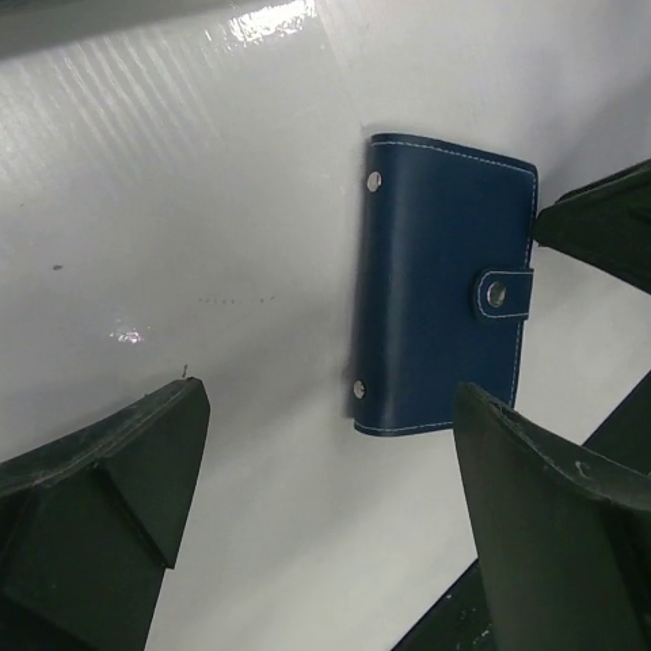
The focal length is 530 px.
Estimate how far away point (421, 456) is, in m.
0.23
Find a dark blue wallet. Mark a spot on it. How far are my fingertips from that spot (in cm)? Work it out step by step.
Where the fingertips would meet: at (327, 388), depth ≈ 15.0 cm
Dark blue wallet: at (450, 209), depth ≈ 18.9 cm
Forward = object depth - fingertip depth = 18.9 - 15.0 = 3.9 cm
Right of the fingertips ≈ 4.3 cm
Down from the fingertips ≈ -5.9 cm
Total distance = √(forward² + right² + down²) = √(3.9² + 4.3² + (-5.9)²) = 8.3 cm
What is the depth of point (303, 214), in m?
0.18
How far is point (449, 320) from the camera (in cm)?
19.7
